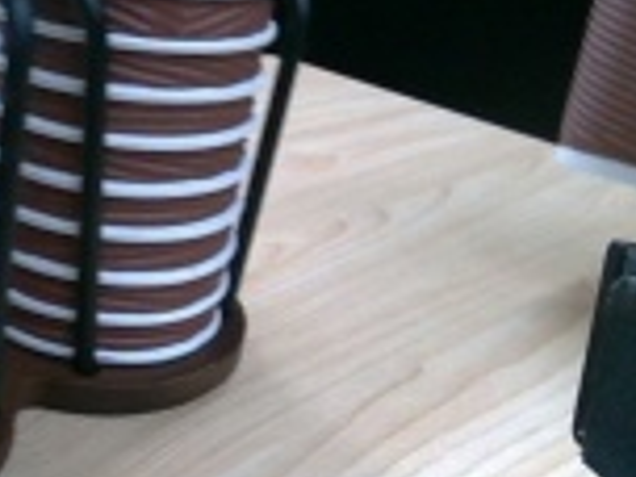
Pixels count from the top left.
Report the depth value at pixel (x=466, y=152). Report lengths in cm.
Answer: 59.4 centimetres
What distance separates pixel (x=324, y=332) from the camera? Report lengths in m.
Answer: 0.347 metres
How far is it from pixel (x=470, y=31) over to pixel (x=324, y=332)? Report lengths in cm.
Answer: 111.1 centimetres
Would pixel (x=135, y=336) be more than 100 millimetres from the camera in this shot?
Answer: yes
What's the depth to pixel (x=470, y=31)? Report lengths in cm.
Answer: 138.9 centimetres
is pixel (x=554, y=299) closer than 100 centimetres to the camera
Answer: yes
